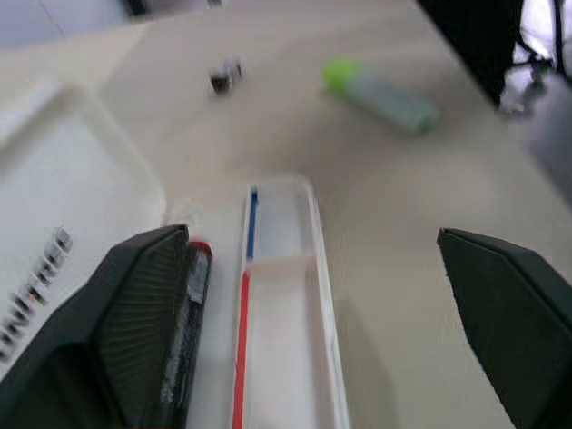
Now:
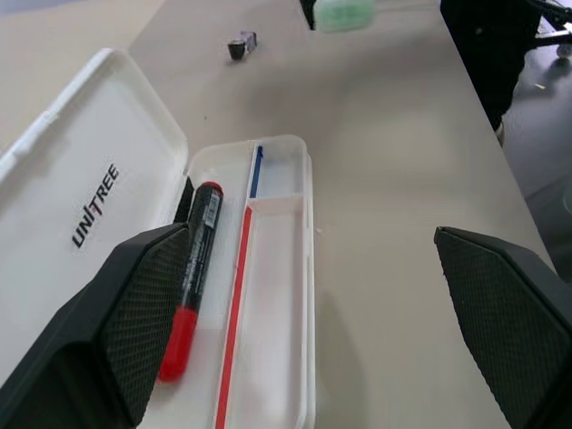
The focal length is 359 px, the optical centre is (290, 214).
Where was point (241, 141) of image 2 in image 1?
[229, 185]
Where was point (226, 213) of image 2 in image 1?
[217, 281]
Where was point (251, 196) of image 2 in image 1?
[248, 258]
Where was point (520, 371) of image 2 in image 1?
on the gripper
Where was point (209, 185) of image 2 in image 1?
[193, 247]
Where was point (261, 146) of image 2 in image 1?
[255, 190]
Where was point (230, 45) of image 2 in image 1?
[212, 80]
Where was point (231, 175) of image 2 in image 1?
[220, 230]
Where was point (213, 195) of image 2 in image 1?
[200, 259]
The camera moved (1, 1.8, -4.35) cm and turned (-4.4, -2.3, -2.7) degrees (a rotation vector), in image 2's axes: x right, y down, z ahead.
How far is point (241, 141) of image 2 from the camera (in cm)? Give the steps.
Same point in image 1: (229, 185)
Lens distortion: small
Corrected for the turn = (229, 185) rotated by (4.4, 2.3, 2.7) degrees = (245, 155)
Shift in y = 155 - 141 = 14 px
Pixels from centre = 155 - 214 = -59 px
Depth = (focal length * move down - pixels from centre * move ahead) / shift = (359 * 1.8 - (-59) * (-4.35)) / 14 = (646.2 - 256.65) / 14 = 389.55 / 14 = 27.8 cm
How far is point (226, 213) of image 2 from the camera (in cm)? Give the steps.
Same point in image 1: (217, 281)
Lens distortion: small
Corrected for the turn = (217, 281) rotated by (4.4, 2.3, 2.7) degrees = (230, 249)
Shift in y = 249 - 213 = 36 px
Pixels from centre = 249 - 214 = 35 px
Depth = (focal length * move down - pixels from centre * move ahead) / shift = (359 * 1.8 - 35 * (-4.35)) / 36 = (646.2 - (-152.25)) / 36 = 798.45 / 36 = 22.2 cm
